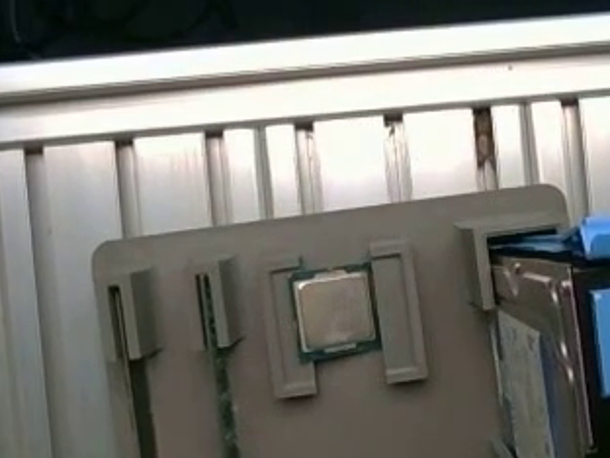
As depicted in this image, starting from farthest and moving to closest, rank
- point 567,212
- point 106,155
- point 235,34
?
point 235,34
point 106,155
point 567,212

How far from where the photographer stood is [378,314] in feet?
1.078

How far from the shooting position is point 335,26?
116.2cm

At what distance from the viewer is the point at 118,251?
13.73 inches

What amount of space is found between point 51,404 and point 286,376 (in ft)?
0.354

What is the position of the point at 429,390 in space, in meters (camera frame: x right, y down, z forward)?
(0.054, 0.070, 0.332)

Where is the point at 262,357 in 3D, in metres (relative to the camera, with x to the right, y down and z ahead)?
(-0.017, 0.055, 0.341)

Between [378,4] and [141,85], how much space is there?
86.3cm

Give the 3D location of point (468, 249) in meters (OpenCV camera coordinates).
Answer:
(0.069, 0.009, 0.319)

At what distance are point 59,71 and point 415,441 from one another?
22.5 cm

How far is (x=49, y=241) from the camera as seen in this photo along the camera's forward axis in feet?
1.183

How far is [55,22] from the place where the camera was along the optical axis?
1217mm

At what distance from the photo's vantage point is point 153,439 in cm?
34.4

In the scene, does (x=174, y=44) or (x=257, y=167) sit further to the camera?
(x=174, y=44)

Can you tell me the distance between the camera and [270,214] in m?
0.349

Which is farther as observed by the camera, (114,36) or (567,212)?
(114,36)

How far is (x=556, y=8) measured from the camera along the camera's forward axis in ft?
3.698

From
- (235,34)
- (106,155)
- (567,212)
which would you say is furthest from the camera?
(235,34)

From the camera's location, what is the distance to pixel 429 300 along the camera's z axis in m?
0.332

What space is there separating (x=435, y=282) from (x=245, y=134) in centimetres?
10.7

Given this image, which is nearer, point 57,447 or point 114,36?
point 57,447

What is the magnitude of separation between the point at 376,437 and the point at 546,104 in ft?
0.543

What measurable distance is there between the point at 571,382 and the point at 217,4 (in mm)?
1078
